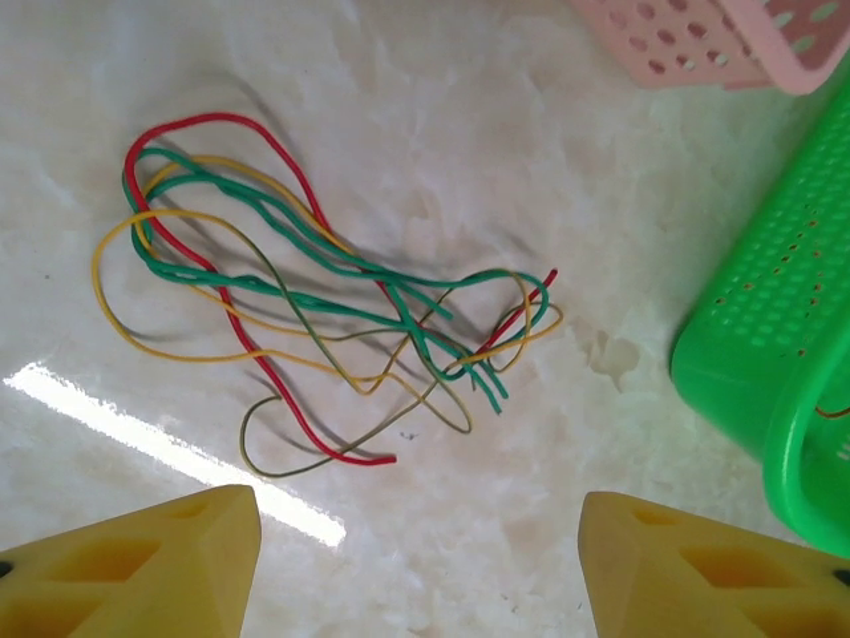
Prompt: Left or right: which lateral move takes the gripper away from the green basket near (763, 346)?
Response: left

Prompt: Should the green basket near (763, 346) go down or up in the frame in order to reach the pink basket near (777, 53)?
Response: up

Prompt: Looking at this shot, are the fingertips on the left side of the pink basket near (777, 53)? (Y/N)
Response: Y

